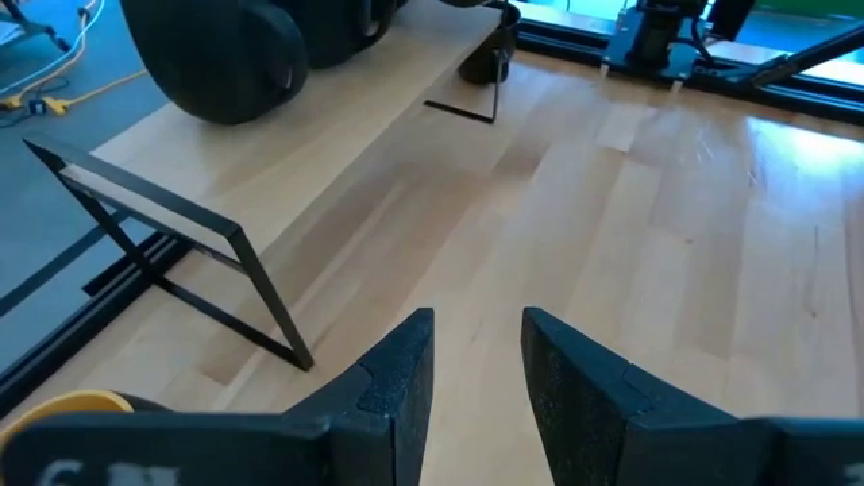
shift to point the gripper at the black mug at (334, 20):
10 cm left and 11 cm up
fingers to the black mug at (334, 20) forward along the tool axis:
31 cm
